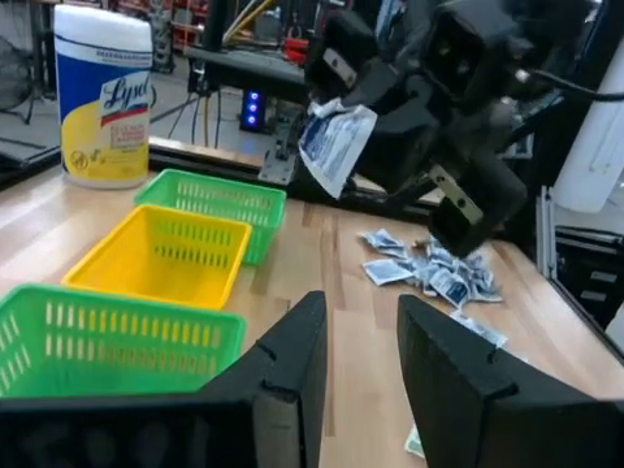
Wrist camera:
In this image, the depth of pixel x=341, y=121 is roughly 21.8 centimeters.
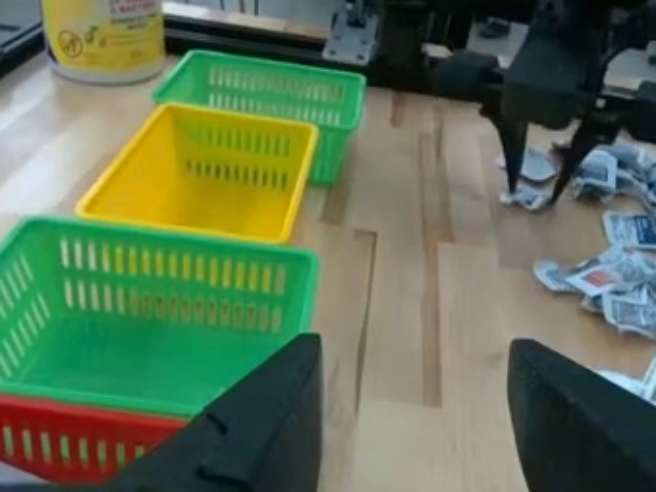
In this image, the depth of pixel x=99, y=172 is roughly 47.6 centimeters.
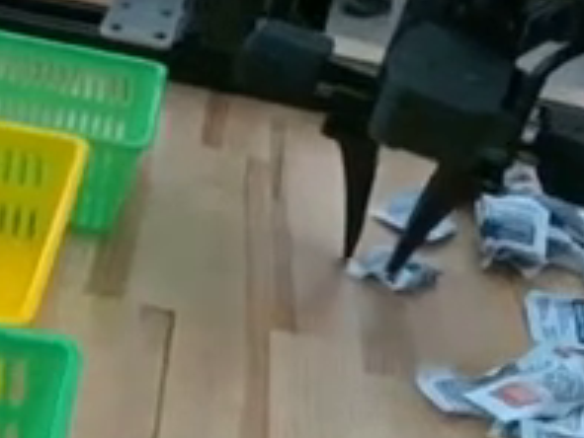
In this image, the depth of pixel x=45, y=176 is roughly 43.7 centimeters.
